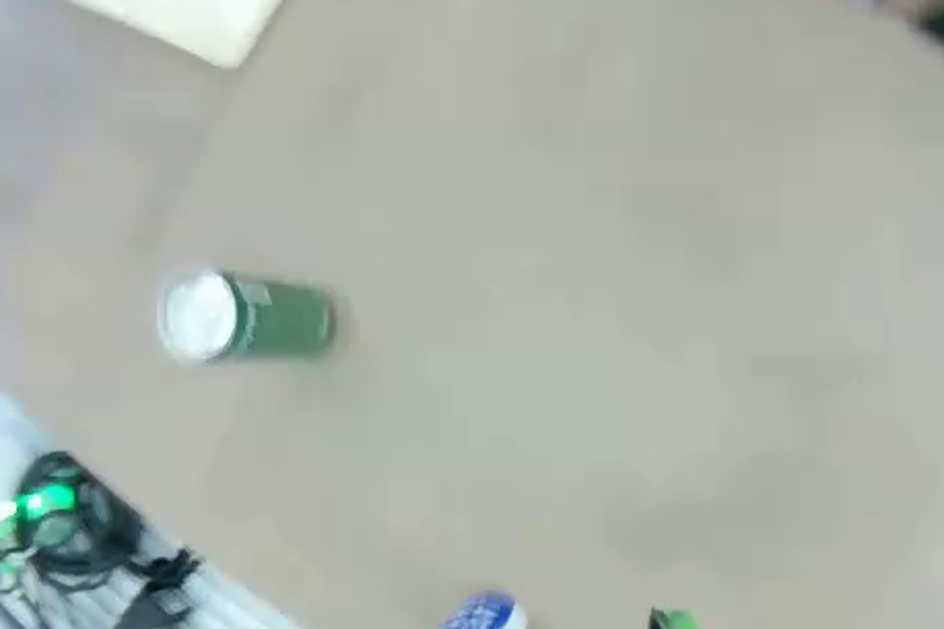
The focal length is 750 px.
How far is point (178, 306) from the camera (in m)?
0.389
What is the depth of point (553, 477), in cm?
47.6
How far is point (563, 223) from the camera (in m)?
0.461
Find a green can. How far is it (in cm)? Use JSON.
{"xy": [213, 316], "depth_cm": 38.5}
